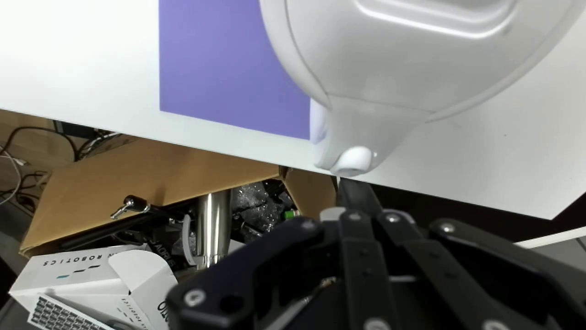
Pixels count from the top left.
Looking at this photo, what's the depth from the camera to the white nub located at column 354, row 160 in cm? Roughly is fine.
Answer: 18 cm
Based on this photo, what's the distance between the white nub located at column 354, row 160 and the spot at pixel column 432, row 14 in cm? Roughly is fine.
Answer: 8 cm
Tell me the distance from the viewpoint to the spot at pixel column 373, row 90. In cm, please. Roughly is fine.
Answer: 14 cm
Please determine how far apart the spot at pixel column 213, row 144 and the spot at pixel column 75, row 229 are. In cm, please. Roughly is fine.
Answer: 66 cm
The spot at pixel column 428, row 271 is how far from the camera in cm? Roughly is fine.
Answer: 9 cm
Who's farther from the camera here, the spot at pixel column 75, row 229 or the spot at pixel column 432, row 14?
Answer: the spot at pixel column 75, row 229
